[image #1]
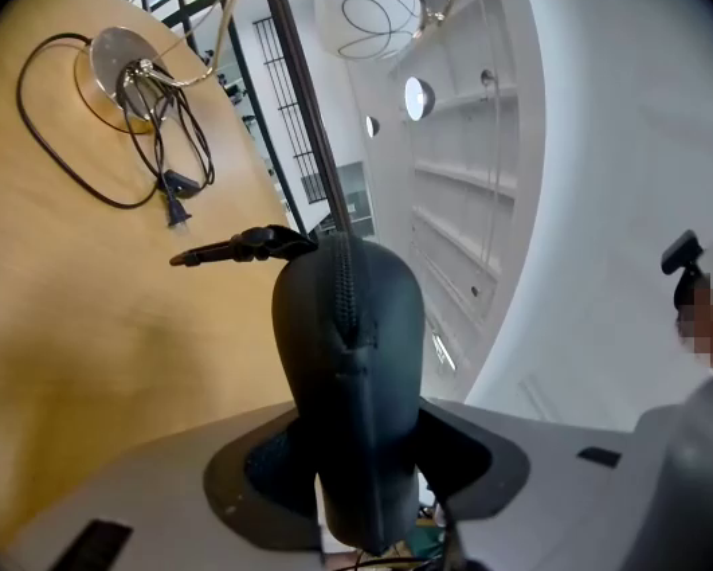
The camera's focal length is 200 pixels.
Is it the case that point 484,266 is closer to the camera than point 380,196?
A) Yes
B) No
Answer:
A) Yes
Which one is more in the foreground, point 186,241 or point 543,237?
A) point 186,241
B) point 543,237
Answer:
A) point 186,241
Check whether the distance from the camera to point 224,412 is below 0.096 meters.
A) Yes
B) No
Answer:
B) No
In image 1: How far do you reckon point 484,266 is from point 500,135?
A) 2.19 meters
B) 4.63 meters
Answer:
A) 2.19 meters
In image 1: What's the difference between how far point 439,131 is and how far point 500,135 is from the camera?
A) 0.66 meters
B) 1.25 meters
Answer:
B) 1.25 meters
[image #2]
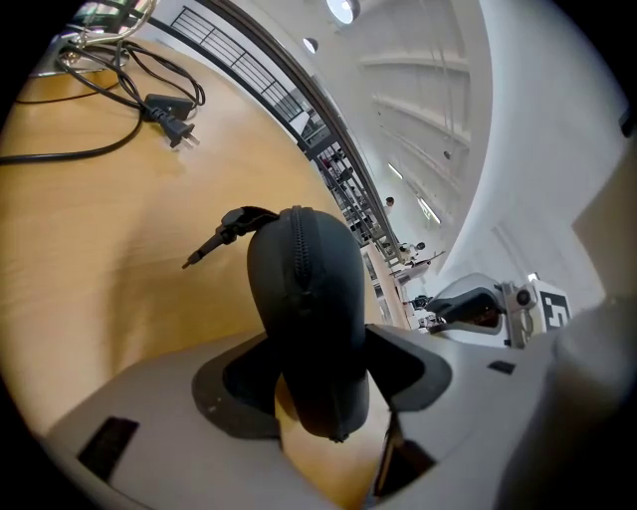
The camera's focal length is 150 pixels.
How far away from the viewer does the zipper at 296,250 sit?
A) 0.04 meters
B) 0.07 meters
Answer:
B) 0.07 meters
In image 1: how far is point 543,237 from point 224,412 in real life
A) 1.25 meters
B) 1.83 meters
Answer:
B) 1.83 meters
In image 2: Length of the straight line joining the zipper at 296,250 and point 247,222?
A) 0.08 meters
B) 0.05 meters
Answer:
B) 0.05 meters
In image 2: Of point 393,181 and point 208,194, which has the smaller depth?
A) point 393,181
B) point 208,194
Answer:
B) point 208,194
